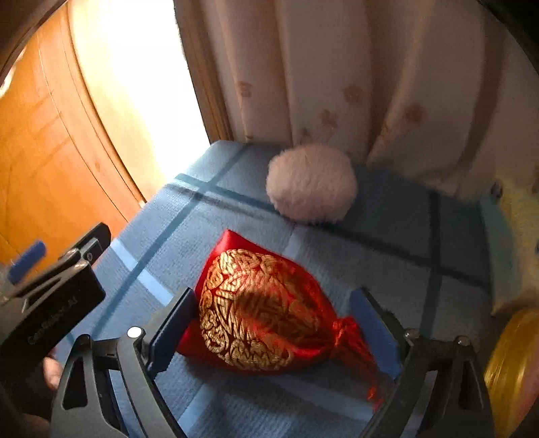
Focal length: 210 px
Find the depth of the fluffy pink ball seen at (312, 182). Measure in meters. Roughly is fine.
0.14 meters.
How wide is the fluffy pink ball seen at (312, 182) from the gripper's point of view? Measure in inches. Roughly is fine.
3 inches.
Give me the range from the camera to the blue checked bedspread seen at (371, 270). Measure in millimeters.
121 millimeters.
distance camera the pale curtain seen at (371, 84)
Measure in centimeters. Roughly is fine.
12 centimeters.
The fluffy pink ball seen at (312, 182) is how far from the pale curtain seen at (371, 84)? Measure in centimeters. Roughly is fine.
10 centimeters.
